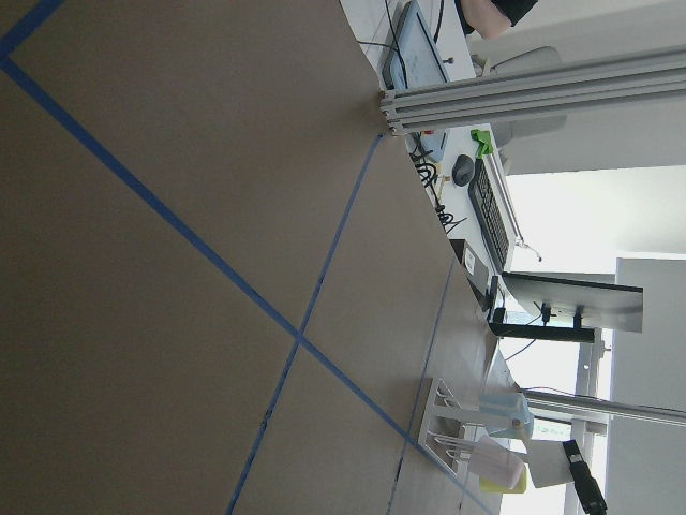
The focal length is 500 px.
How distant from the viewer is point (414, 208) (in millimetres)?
883

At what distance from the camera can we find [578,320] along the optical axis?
1403 mm

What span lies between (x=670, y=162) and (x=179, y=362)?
2446 millimetres

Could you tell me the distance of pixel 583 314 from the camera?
139.9cm

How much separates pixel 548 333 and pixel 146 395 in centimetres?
125.5

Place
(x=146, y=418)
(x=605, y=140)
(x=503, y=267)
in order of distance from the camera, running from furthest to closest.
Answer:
(x=605, y=140), (x=503, y=267), (x=146, y=418)

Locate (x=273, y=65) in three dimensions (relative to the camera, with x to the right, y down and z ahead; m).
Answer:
(-0.077, -0.215, 0.552)

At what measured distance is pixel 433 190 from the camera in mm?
1172

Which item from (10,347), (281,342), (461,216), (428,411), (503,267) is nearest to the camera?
(10,347)

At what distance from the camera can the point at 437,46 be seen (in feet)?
3.998

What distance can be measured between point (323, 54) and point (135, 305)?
0.399m

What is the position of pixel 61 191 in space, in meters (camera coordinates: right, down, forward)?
(-0.203, -0.049, 0.358)

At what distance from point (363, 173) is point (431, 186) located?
47.4 centimetres

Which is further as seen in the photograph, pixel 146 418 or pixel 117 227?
pixel 146 418

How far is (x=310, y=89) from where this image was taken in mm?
611

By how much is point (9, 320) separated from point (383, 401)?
22.83 inches

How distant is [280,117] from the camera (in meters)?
0.563

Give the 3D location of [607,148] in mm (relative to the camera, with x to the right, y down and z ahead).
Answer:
(1264, -535, 2385)

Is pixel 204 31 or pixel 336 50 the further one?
pixel 336 50

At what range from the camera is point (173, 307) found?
44.3 cm

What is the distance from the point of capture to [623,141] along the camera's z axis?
235.8 centimetres

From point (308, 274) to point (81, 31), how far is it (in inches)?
13.61

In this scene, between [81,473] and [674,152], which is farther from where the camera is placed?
[674,152]
